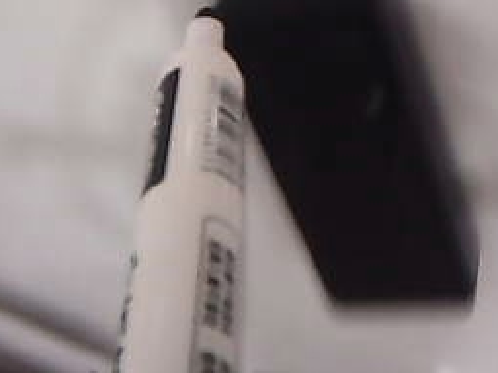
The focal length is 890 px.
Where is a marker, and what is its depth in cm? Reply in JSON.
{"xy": [178, 356], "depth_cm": 9.5}
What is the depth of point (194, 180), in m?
0.119
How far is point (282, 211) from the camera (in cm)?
31.1
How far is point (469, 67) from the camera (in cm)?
25.5
